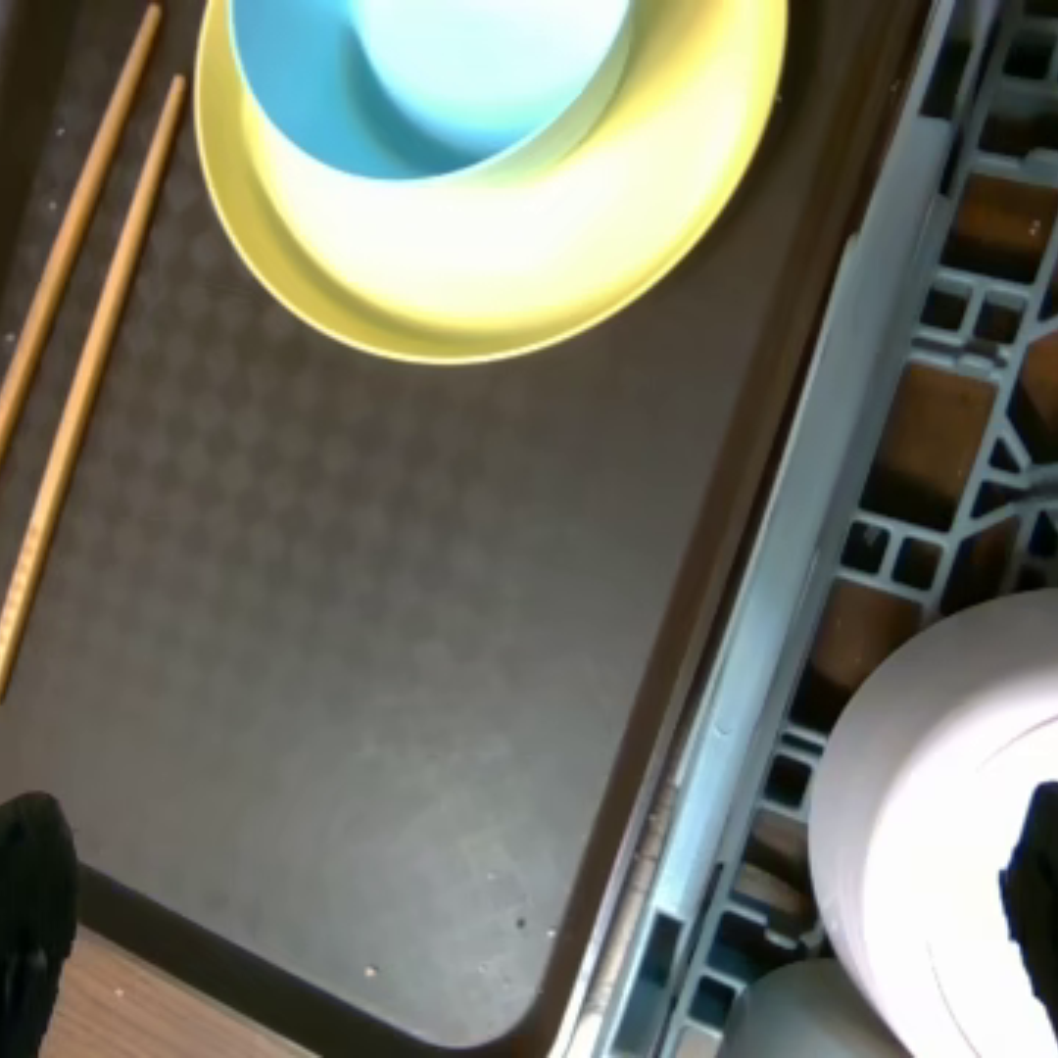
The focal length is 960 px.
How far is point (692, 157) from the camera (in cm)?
27.9
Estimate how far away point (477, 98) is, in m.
0.30
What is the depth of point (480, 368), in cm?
30.2
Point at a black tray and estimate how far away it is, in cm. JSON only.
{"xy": [389, 574], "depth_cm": 31.1}
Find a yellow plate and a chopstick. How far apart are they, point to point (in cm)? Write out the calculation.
Yellow plate: pixel (448, 274), depth ≈ 30.3 cm
Chopstick: pixel (42, 312), depth ≈ 34.5 cm
Offset in the image plane ≈ 15.1 cm
Depth offset = 34.5 - 30.3 = 4.2 cm
Total distance = sqrt(offset in the image plane^2 + depth offset^2) = sqrt(15.1^2 + 4.2^2) = 15.7 cm
